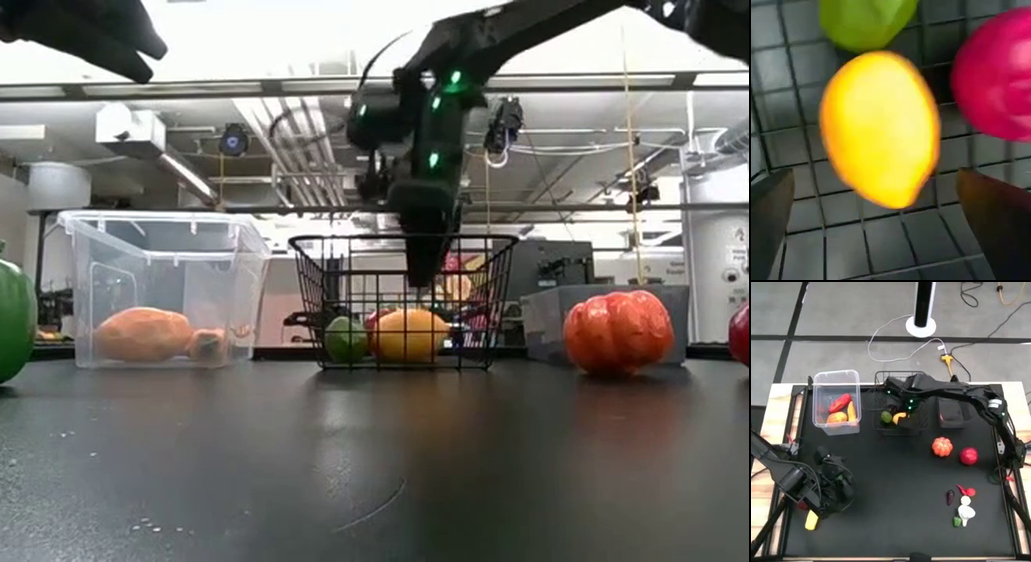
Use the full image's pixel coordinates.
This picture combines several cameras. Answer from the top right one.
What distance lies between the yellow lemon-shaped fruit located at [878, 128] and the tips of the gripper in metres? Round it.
0.03 meters
